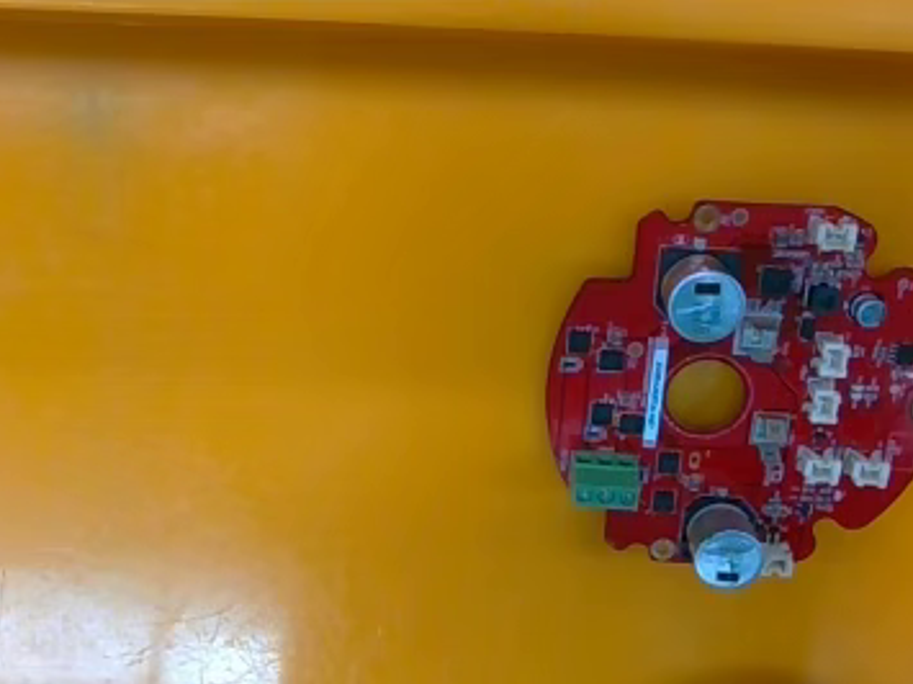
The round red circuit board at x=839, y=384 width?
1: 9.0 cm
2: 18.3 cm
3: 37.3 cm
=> 1: 9.0 cm
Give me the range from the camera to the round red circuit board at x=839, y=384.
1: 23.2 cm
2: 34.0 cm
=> 1: 23.2 cm
